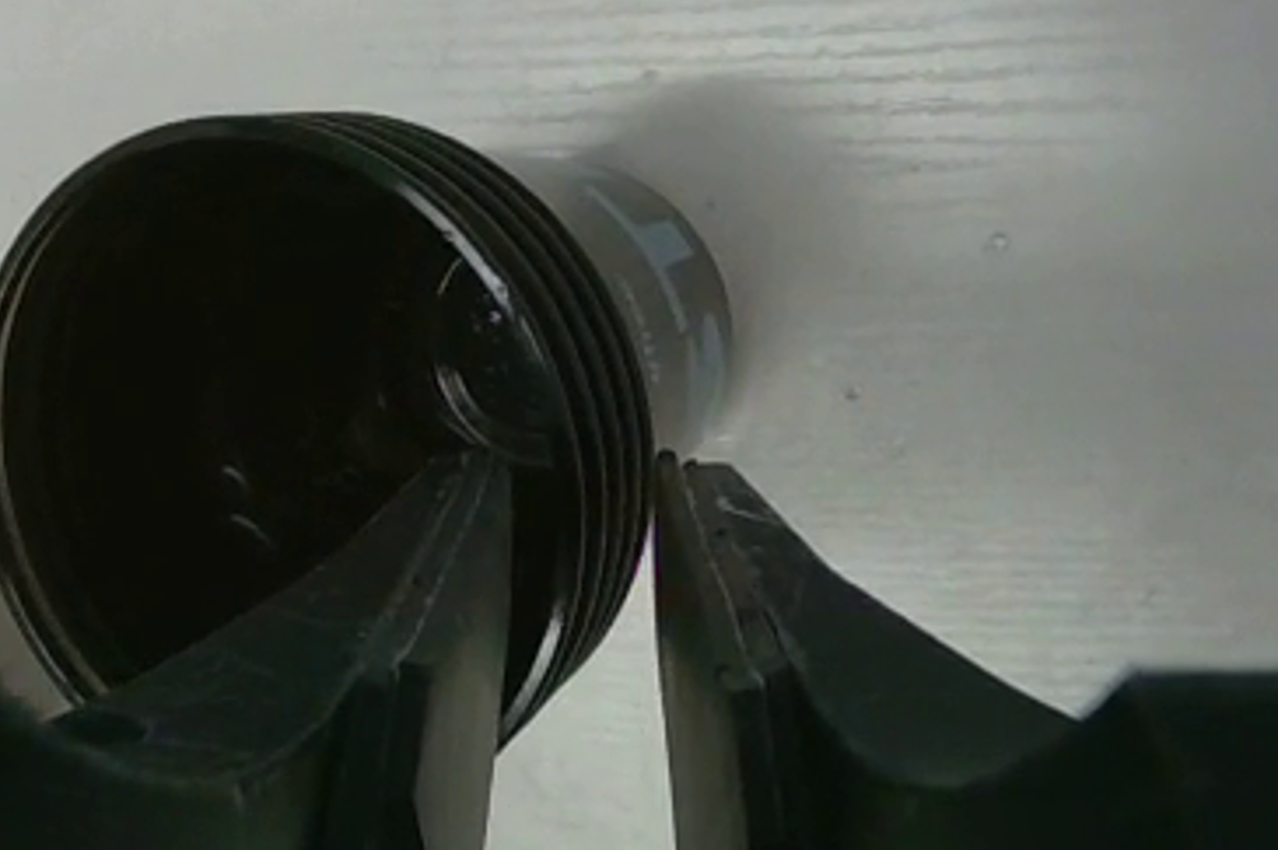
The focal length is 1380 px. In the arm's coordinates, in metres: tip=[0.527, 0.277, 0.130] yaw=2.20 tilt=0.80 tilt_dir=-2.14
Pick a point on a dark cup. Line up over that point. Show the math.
Dark cup: at (260, 316)
Going straight down, the gripper lands at: (567, 410)
Gap right in the image ≈ -0.058 m
Gap up in the image ≈ 0.002 m
Image right, in the arm's axes = (cos(yaw), sin(yaw)) = (cos(2.20), sin(2.20)) = (-0.589, 0.808)
Image up, in the arm's axes = (-sin(yaw), cos(yaw)) = (-0.808, -0.589)
Move = gap right × image right + gap up × image up = -0.058 × (-0.589, 0.808) + 0.002 × (-0.808, -0.589) = (0.033, -0.048) m
Goal = tip + move = (0.527, 0.277) + (0.033, -0.048) = (0.560, 0.229) m
Length of the move = √(0.033² + (-0.048)²) = 0.058 m
Already lined up (within 0.02 m)? 0.058 ≥ 0.02, so no
